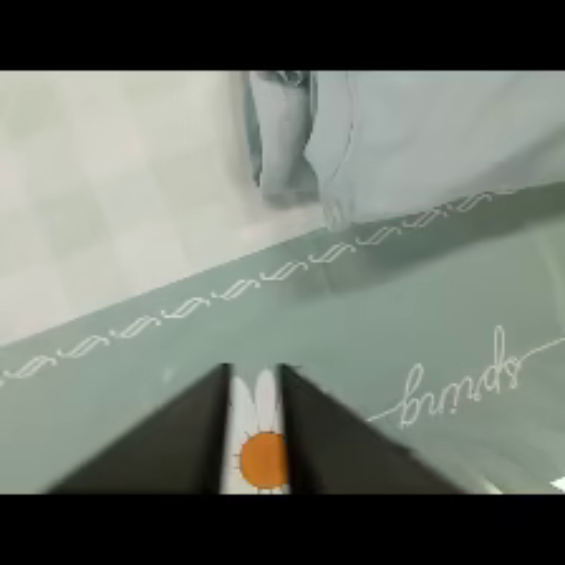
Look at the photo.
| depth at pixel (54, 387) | 39 cm |
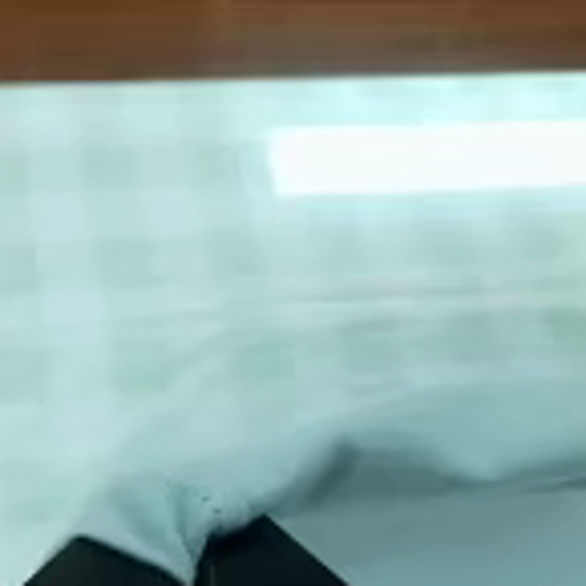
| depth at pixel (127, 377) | 61 cm |
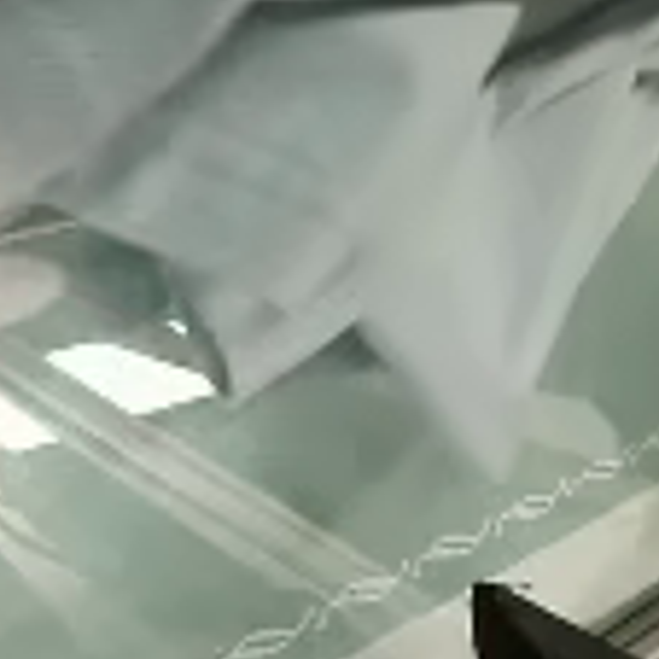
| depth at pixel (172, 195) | 25 cm |
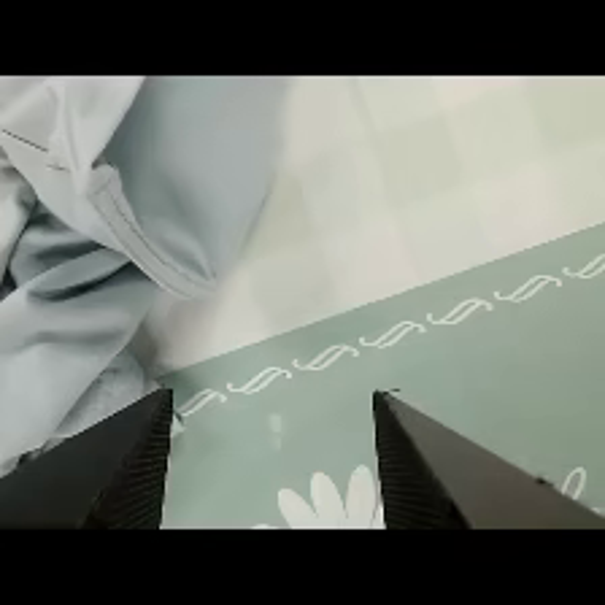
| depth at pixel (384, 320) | 33 cm |
